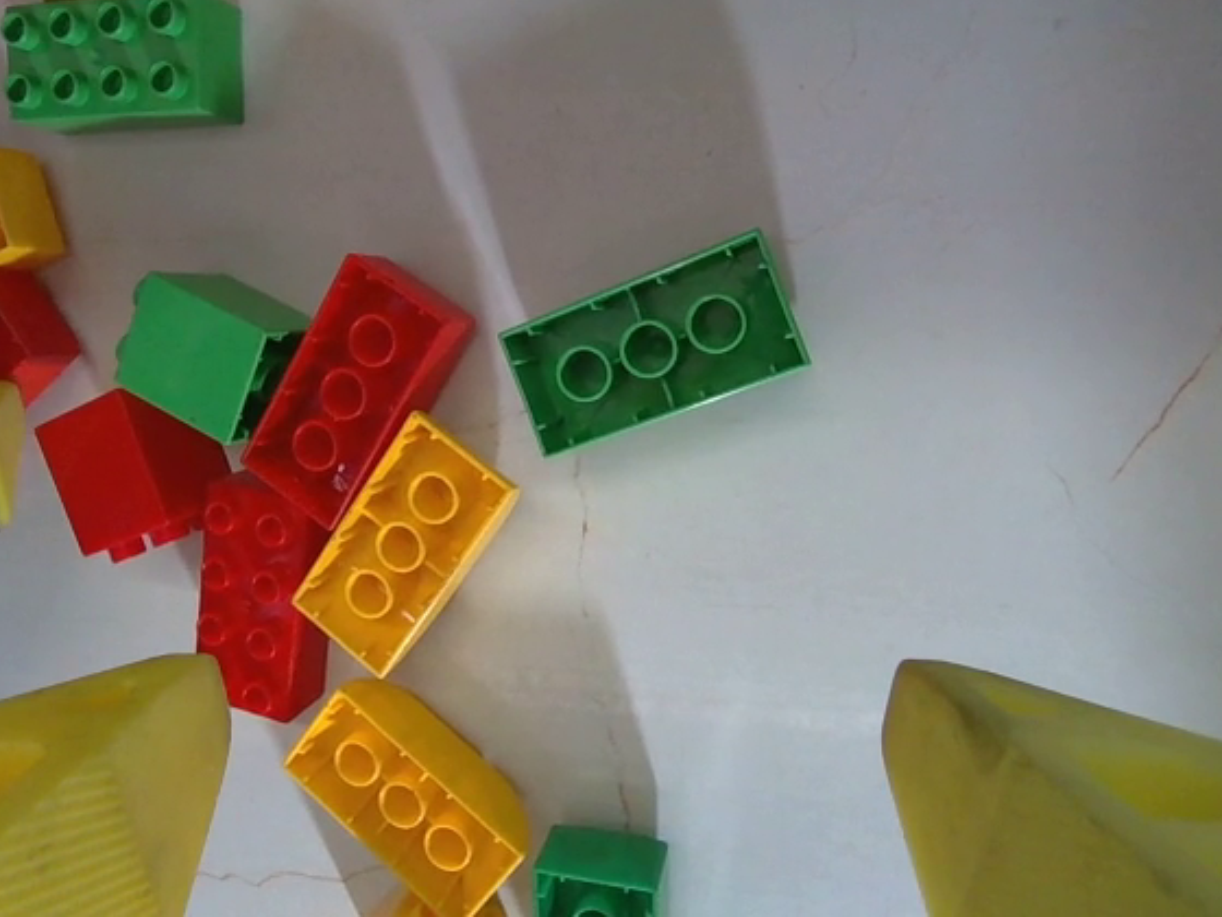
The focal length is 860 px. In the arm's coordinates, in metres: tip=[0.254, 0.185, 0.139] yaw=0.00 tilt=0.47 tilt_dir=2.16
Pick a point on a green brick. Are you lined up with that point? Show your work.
Green brick: pixel (684, 337)
Where the gripper would land: (692, 487)
Error right in the image ≈ -0.001 m
Error up in the image ≈ 0.038 m
Image right, in the arm's axes = (cos(yaw), sin(yaw)) = (cos(0.00), sin(0.00)) = (1.000, 0.000)
Image up, in the arm's axes = (-sin(yaw), cos(yaw)) = (0.000, 1.000)
Move = error right × image right + error up × image up = -0.001 × (1.000, 0.000) + 0.038 × (0.000, 1.000) = (-0.001, 0.038) m
New position = tip + move = (0.254, 0.185) + (-0.001, 0.038) = (0.253, 0.223) m
Distance to move = √((-0.001)² + 0.038²) = 0.038 m
Lined up (within 0.02 m)? 0.038 ≥ 0.02, so no
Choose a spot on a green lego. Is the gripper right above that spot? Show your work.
Green lego: pixel (208, 348)
Where the gripper would land: (692, 487)
Error right in the image ≈ -0.117 m
Error up in the image ≈ 0.035 m
Image right, in the arm's axes = (cos(yaw), sin(yaw)) = (cos(0.00), sin(0.00)) = (1.000, 0.000)
Image up, in the arm's axes = (-sin(yaw), cos(yaw)) = (0.000, 1.000)
Move = error right × image right + error up × image up = -0.117 × (1.000, 0.000) + 0.035 × (0.000, 1.000) = (-0.117, 0.035) m
New position = tip + move = (0.254, 0.185) + (-0.117, 0.035) = (0.137, 0.220) m
Distance to move = √((-0.117)² + 0.035²) = 0.122 m
Lined up (within 0.02 m)? 0.122 ≥ 0.02, so no
